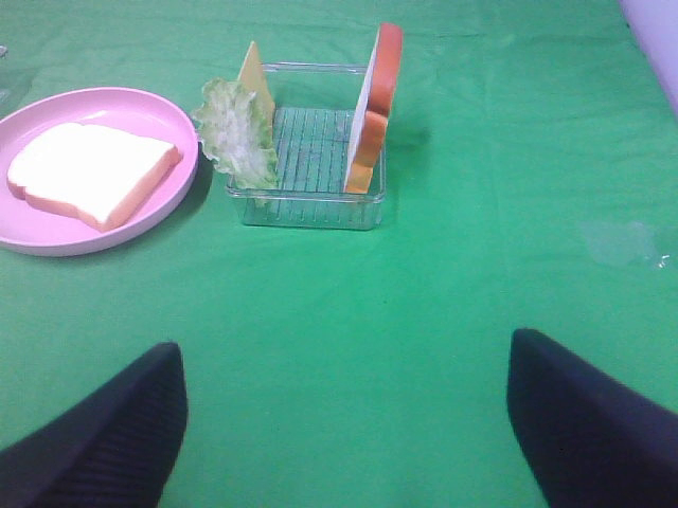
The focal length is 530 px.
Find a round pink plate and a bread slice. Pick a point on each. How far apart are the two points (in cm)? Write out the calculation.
Round pink plate: pixel (34, 232), depth ≈ 45.3 cm
Bread slice: pixel (90, 174), depth ≈ 47.1 cm
Difference in the image plane ≈ 6.4 cm
Depth difference = 47.1 - 45.3 = 1.8 cm
Distance = sqrt(difference in the image plane^2 + depth difference^2) = sqrt(6.4^2 + 1.8^2) = 6.6 cm
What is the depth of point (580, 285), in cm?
42.7
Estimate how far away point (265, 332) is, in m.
0.398
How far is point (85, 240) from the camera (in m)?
0.418
